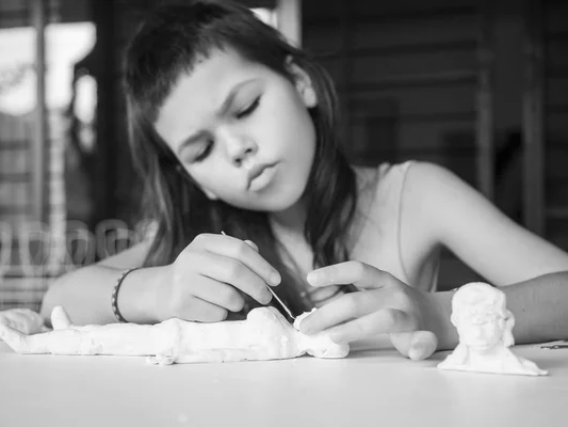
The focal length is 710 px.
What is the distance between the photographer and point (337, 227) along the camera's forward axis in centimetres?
105

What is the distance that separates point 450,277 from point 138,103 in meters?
3.03

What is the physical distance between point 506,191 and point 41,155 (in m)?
2.78

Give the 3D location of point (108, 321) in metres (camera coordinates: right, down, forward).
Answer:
(-0.23, 0.14, 0.92)

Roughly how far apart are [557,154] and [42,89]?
9.99ft

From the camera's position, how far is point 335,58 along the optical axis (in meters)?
4.03

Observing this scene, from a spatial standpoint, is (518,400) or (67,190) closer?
(518,400)

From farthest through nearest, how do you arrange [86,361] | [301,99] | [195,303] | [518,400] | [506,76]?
[506,76] > [301,99] > [195,303] > [86,361] > [518,400]

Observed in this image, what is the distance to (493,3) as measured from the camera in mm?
3791

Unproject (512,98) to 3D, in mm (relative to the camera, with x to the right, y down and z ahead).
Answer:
(1178, -592, 3660)

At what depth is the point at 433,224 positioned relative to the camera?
1037mm

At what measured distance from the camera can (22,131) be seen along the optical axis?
15.0ft

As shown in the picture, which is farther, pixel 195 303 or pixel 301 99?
pixel 301 99

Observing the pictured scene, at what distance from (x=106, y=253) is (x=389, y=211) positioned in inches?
142

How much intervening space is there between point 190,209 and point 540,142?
2904mm

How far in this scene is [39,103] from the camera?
4.39 m

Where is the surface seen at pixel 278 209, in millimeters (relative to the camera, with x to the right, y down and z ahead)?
(-7, -5, 948)

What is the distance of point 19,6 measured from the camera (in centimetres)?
455

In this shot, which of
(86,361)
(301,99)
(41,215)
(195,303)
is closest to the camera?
(86,361)

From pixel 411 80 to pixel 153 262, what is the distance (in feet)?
10.2

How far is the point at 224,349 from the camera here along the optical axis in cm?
57

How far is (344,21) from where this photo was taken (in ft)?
13.2

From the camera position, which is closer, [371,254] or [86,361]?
[86,361]
